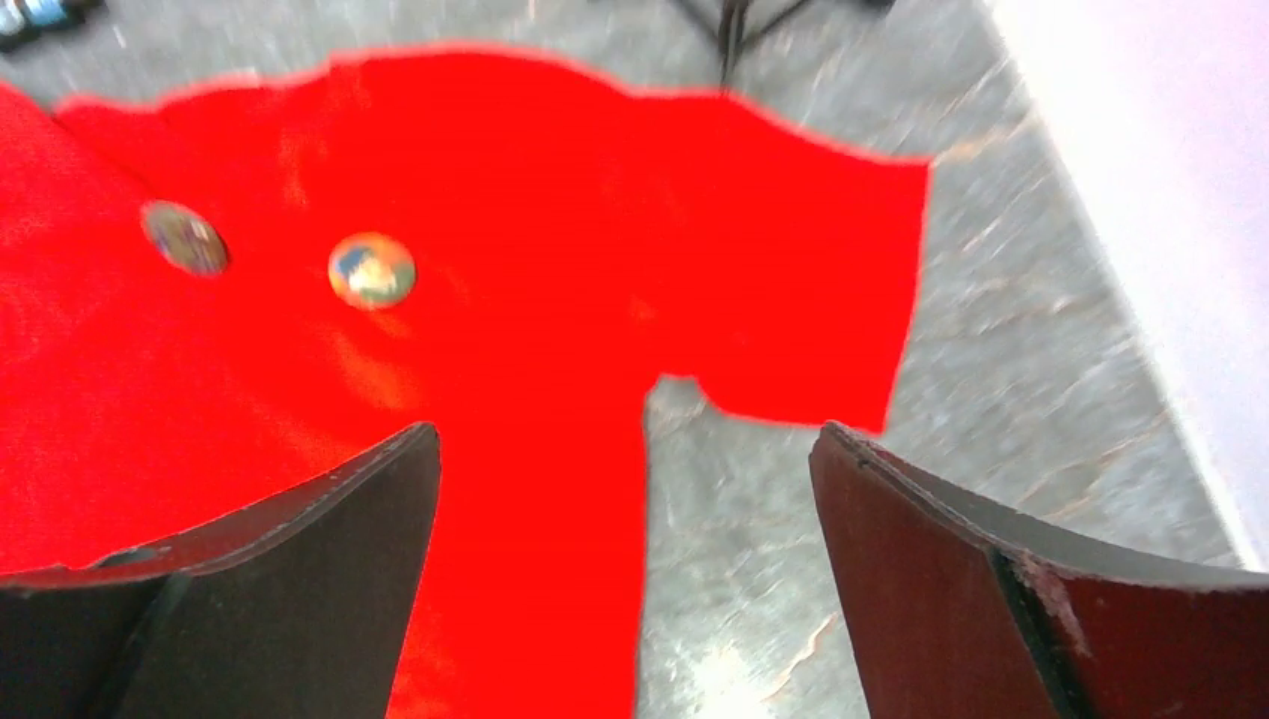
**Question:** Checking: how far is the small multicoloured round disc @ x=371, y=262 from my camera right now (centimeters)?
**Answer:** 34.6cm

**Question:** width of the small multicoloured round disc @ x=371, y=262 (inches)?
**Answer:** 1.7in

